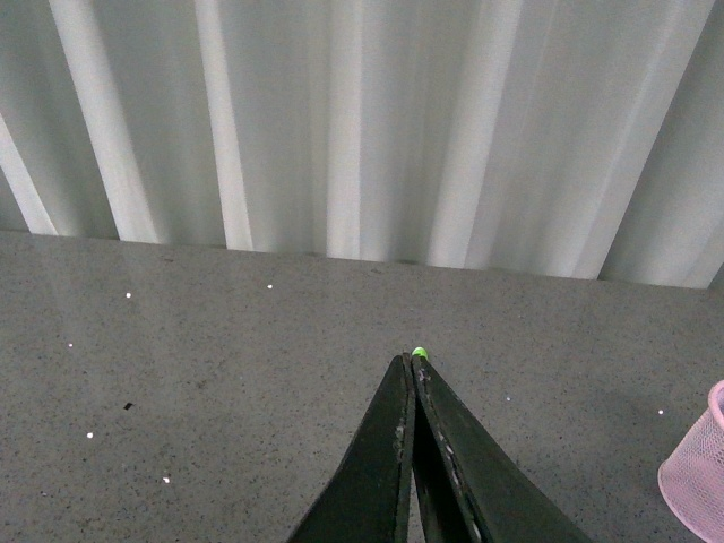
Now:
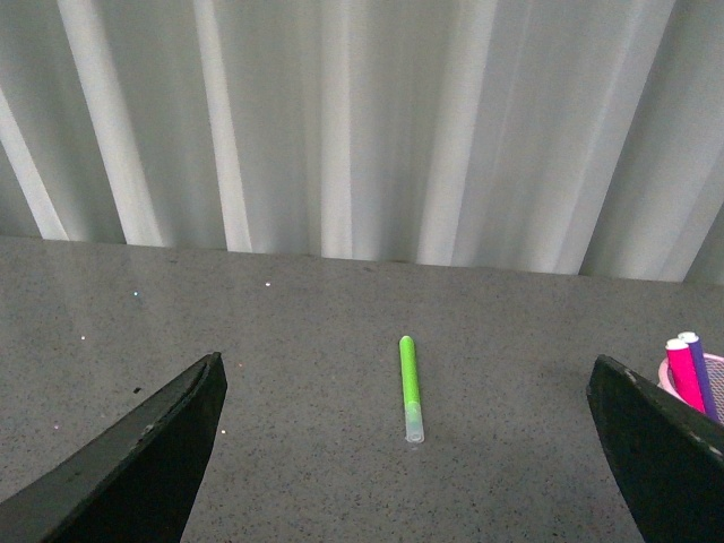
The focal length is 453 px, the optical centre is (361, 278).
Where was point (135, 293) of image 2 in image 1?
[127, 295]
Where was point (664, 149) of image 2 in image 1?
[698, 148]
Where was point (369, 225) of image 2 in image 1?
[378, 224]
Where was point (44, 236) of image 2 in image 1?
[32, 231]
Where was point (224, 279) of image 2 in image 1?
[223, 281]
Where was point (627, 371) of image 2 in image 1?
on the gripper
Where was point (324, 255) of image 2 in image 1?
[329, 254]
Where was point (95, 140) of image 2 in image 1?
[85, 129]
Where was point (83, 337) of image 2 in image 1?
[70, 344]
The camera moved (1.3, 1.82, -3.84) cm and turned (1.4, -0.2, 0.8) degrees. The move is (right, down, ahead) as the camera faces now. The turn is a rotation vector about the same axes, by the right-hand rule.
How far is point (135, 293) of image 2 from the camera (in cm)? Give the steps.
Same point in image 1: (127, 295)
Lens distortion: small
Without the rotation = (127, 295) rotated by (-1.4, 0.2, -0.8) degrees = (129, 309)
Parallax in y = 309 - 293 = 16 px
Pixels from centre = 309 - 278 = 31 px
Depth = (focal length × move down - pixels from centre × move ahead) / parallax = (453 × 1.82 - 31 × (-3.84)) / 16 = (824.46 - (-119.04)) / 16 = 943.5 / 16 = 59.0 cm
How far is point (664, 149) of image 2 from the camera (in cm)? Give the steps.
Same point in image 1: (698, 148)
Lens distortion: small
Without the rotation = (698, 148) rotated by (-1.4, 0.2, -0.8) degrees = (696, 155)
Parallax in x = 696 - 664 = 32 px
Pixels from centre = 696 - 361 = 335 px
Depth = (focal length × move right - pixels from centre × move ahead) / parallax = (453 × 1.3 - 335 × (-3.84)) / 32 = (588.9 - (-1286.4)) / 32 = 1875.3 / 32 = 58.6 cm
